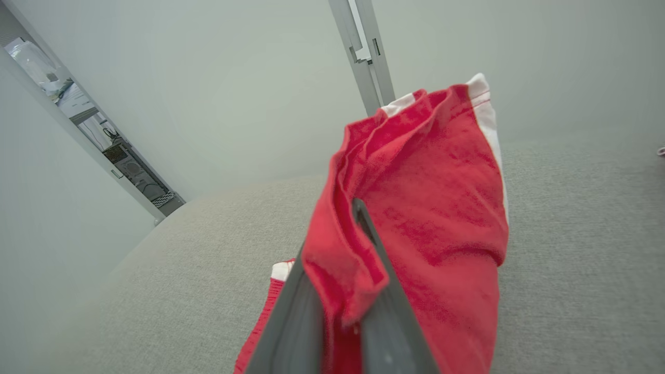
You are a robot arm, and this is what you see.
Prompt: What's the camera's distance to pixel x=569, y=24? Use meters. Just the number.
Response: 0.425

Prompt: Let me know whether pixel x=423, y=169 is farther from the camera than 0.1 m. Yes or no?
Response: yes

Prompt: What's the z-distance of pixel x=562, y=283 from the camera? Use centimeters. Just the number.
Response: 17.6

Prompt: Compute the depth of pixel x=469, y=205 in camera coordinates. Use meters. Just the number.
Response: 0.131

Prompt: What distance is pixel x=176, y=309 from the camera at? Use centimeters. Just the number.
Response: 31.2

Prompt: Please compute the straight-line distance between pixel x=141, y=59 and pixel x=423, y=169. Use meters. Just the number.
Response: 0.961

